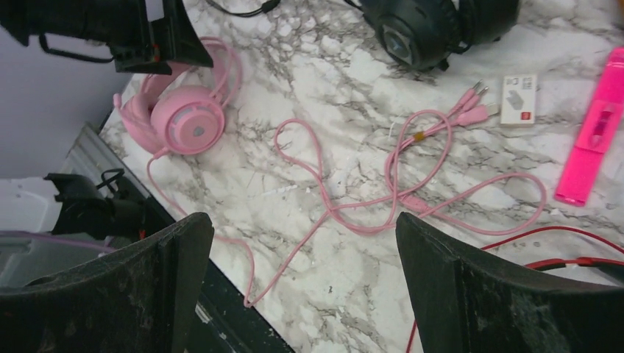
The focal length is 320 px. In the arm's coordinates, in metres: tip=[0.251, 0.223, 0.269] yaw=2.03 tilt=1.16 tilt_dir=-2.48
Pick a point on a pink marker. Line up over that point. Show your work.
Pink marker: pixel (603, 117)
Where the gripper would land: (400, 241)
Gap right in the image ≈ 0.205 m
Gap up in the image ≈ 0.112 m
Image right, in the arm's axes = (cos(yaw), sin(yaw)) = (cos(2.03), sin(2.03)) = (-0.443, 0.896)
Image up, in the arm's axes = (-sin(yaw), cos(yaw)) = (-0.896, -0.443)
Move = gap right * image right + gap up * image up = 0.205 * (-0.443, 0.896) + 0.112 * (-0.896, -0.443) = (-0.191, 0.134) m
New position = tip + move = (0.251, 0.223) + (-0.191, 0.134) = (0.060, 0.357) m
Length of the move = sqrt((-0.191)^2 + 0.134^2) = 0.233 m
Lined up to begin with (within 0.02 m)? 0.233 >= 0.02, so no
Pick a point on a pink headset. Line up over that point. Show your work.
Pink headset: pixel (174, 124)
Where the gripper would land: (400, 241)
Gap right in the image ≈ -0.281 m
Gap up in the image ≈ 0.165 m
Image right, in the arm's axes = (cos(yaw), sin(yaw)) = (cos(2.03), sin(2.03)) = (-0.443, 0.896)
Image up, in the arm's axes = (-sin(yaw), cos(yaw)) = (-0.896, -0.443)
Move = gap right * image right + gap up * image up = -0.281 * (-0.443, 0.896) + 0.165 * (-0.896, -0.443) = (-0.023, -0.325) m
New position = tip + move = (0.251, 0.223) + (-0.023, -0.325) = (0.228, -0.102) m
Length of the move = sqrt((-0.023)^2 + (-0.325)^2) = 0.326 m
Lined up to begin with (within 0.02 m)? 0.326 >= 0.02, so no
